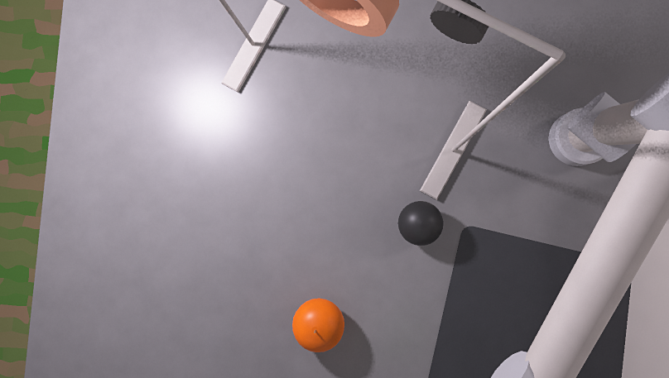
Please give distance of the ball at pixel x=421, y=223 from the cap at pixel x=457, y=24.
Approximately 38.0 cm.
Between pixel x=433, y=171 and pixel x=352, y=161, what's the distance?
Looks like 12.8 cm.
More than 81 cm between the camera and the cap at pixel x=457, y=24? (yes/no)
No
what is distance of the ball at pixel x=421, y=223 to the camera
Roughly 68.0 cm from the viewpoint.
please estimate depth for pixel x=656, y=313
Its depth is about 64.0 cm.
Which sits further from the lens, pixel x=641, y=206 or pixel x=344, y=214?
That's pixel x=344, y=214.
